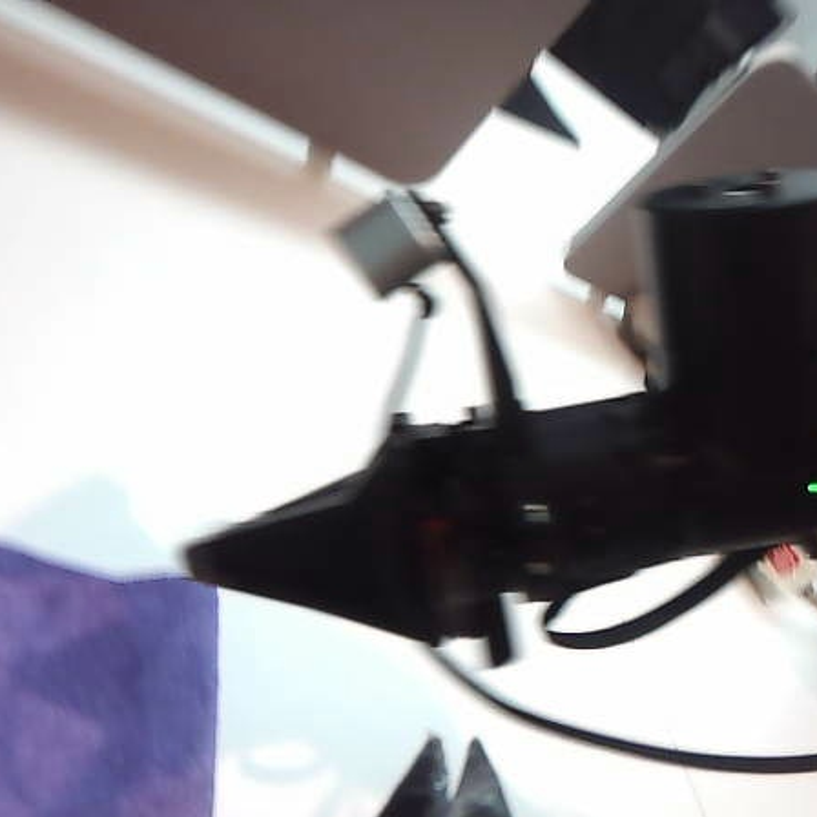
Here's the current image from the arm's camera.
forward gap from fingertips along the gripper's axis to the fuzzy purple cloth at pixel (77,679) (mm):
185
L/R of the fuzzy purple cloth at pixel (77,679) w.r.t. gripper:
left
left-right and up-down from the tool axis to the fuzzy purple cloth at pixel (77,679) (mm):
left 180 and down 172
